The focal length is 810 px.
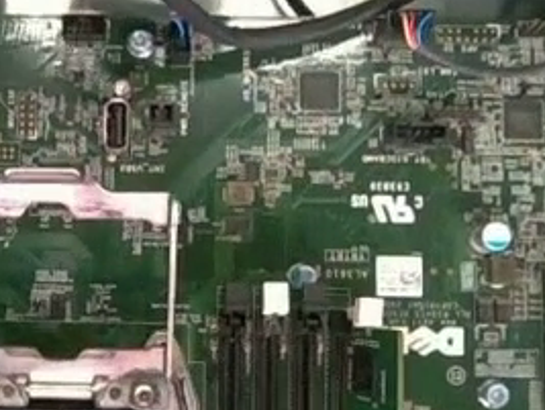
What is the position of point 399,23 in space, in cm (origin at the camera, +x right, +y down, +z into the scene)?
(3.3, -4.9, 23.0)

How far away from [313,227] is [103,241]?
0.060 m

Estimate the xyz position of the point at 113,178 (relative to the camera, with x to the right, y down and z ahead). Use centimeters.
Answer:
(-4.5, -0.8, 22.9)

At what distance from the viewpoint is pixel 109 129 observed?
221 mm

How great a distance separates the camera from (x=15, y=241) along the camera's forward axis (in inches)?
8.76

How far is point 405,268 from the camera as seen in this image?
0.783 ft

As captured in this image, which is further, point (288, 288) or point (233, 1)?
point (233, 1)

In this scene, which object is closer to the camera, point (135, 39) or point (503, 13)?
point (135, 39)

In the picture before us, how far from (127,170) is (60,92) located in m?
0.030

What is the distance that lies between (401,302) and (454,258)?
2.0cm

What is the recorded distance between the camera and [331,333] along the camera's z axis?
227 mm

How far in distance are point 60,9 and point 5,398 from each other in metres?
0.119

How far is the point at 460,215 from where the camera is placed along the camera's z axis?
243 mm

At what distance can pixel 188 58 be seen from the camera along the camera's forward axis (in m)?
0.233

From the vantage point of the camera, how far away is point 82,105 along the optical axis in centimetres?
23.0

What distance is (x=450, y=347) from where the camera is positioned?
238 mm

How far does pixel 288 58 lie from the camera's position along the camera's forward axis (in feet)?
0.791

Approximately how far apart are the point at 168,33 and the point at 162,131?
0.092 ft

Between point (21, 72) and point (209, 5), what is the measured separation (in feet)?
0.204

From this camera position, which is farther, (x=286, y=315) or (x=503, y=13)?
(x=503, y=13)

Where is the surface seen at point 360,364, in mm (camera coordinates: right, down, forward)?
(22, 42, 217)
